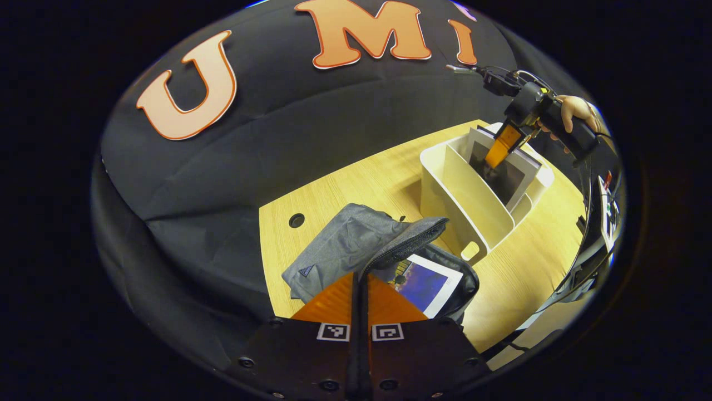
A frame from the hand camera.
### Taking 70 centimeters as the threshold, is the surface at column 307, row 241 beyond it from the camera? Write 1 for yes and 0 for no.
0

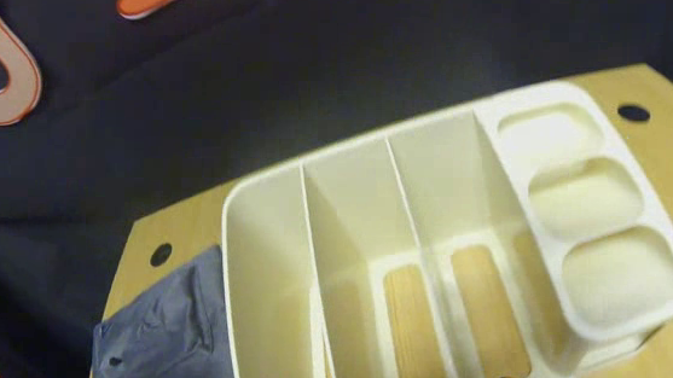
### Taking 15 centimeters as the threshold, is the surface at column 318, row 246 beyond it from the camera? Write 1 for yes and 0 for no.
1

